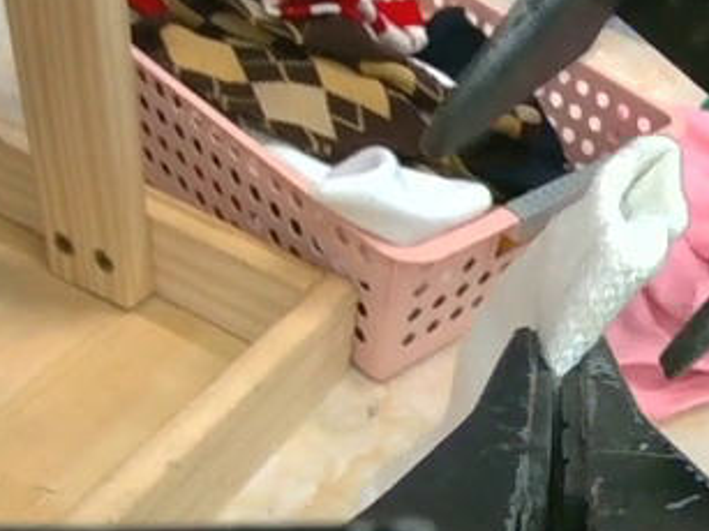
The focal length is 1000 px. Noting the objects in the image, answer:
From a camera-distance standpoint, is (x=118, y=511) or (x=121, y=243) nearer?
(x=118, y=511)

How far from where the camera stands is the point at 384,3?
23.55 inches

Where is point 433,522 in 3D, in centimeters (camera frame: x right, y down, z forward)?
(0.7, 2.1, 8.3)

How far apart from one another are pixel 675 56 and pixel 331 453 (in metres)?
0.250

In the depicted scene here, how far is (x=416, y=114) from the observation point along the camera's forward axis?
0.497 meters

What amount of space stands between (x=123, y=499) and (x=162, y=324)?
0.451 feet

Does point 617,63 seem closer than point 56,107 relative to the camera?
No

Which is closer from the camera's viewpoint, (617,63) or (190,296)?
(190,296)

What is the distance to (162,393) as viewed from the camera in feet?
1.441

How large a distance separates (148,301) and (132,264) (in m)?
0.026

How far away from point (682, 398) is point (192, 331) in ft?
0.741

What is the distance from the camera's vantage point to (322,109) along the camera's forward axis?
1.577 feet

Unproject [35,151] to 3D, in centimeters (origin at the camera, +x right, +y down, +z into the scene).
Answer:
(-12.8, -4.8, 44.6)

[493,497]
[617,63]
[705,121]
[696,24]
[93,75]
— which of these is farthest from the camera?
[617,63]

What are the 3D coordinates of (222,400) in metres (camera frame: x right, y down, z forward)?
(-0.045, 0.048, 0.377)

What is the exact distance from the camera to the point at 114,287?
0.469 m

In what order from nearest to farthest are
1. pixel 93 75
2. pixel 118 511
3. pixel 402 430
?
pixel 118 511
pixel 93 75
pixel 402 430

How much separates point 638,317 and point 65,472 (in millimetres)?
261

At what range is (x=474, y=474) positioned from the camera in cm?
9.3

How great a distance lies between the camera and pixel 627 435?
0.101m

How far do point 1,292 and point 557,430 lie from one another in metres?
0.411

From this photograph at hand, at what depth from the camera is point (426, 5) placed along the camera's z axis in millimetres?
615

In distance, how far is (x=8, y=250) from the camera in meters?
0.499
